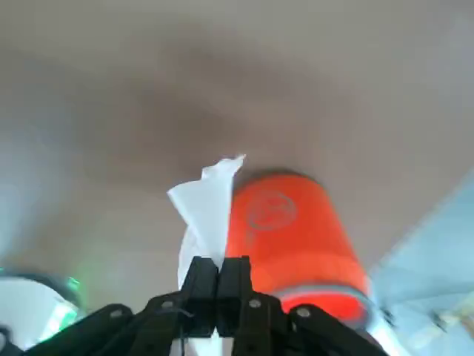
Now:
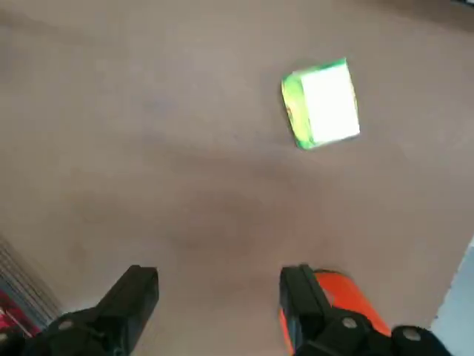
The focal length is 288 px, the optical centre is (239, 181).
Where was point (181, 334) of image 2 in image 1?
[92, 223]
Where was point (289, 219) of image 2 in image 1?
[252, 88]
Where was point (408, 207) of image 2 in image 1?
[428, 100]
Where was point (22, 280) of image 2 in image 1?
out of view
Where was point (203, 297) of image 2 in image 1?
[119, 183]
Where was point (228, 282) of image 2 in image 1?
[155, 168]
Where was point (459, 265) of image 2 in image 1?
[456, 187]
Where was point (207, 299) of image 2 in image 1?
[124, 186]
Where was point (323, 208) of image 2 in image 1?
[307, 79]
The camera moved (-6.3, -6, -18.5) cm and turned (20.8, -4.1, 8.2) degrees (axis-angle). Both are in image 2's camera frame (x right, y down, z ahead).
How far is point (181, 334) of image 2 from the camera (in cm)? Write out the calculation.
In image 1: (92, 223)
Lens distortion: small
Without the rotation = (92, 223) rotated by (-20.8, 4.1, -8.2) degrees = (115, 360)
Shift in x = 115 - 181 = -66 px
Pixels from centre = 115 - 239 = -124 px
Depth = (focal length · move right - pixels from centre · move ahead) / shift = (288 · (-6.3) - (-124) · (-18.5)) / (-66) = (-1814.4 - 2294) / (-66) = -4108.4 / (-66) = 62.2 cm
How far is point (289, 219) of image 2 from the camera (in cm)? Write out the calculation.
In image 1: (252, 88)
Lens distortion: small
Without the rotation = (252, 88) rotated by (-20.8, 4.1, -8.2) degrees = (266, 193)
Shift in y = 193 - 219 = -26 px
Pixels from centre = 193 - 181 = 12 px
Depth = (focal length · move down - pixels from centre · move ahead) / shift = (288 · (-6) - 12 · (-18.5)) / (-26) = (-1728 - (-222)) / (-26) = -1506 / (-26) = 57.9 cm
